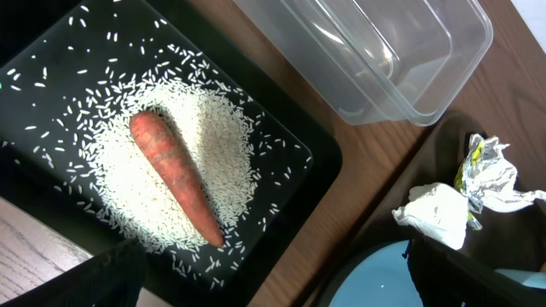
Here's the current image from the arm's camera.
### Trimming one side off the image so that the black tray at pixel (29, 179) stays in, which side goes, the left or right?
Right

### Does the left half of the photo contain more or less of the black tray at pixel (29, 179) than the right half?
More

